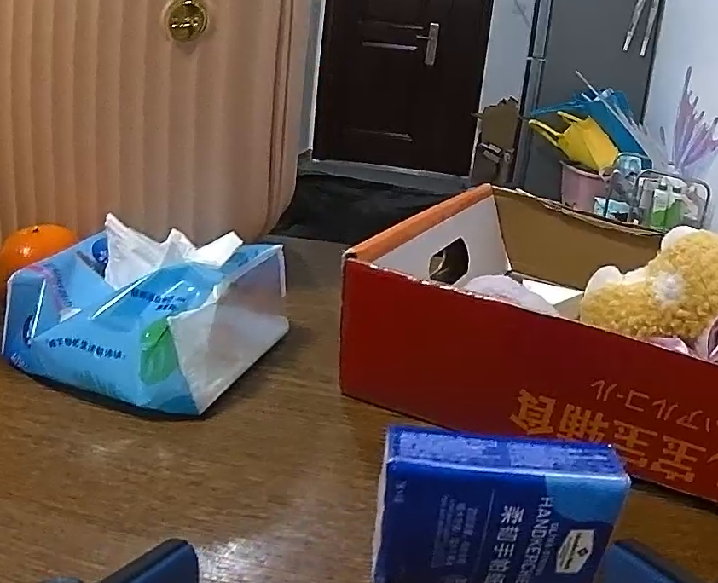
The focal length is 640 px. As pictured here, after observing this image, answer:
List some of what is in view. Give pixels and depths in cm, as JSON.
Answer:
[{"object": "opened soft tissue pack", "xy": [142, 322], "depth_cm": 28.0}, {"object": "red cardboard box", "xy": [662, 407], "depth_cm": 23.1}, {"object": "blue handkerchief tissue pack", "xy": [492, 522], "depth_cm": 17.5}, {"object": "pink ribbed case", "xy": [108, 92], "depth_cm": 37.3}]

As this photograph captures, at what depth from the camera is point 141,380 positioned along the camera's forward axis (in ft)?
0.89

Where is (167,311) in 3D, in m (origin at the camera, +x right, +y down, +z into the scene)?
(-0.086, 0.007, 0.279)

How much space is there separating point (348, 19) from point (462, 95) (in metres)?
1.01

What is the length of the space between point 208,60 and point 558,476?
0.31m

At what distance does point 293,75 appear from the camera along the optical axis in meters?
0.45

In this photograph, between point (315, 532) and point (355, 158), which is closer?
point (315, 532)

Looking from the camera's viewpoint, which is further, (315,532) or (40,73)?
(40,73)

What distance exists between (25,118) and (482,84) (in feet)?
14.43

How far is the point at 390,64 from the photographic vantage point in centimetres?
448.1

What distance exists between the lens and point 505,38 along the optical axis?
4.26 metres

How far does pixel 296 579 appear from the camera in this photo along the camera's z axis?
0.20 m

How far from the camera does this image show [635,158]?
208.1 centimetres

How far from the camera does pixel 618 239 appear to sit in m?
0.43

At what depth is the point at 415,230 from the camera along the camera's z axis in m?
0.34

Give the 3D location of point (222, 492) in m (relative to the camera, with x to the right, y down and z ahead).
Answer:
(-0.054, 0.076, 0.235)

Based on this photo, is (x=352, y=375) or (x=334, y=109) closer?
(x=352, y=375)

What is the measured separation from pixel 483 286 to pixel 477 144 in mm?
4316
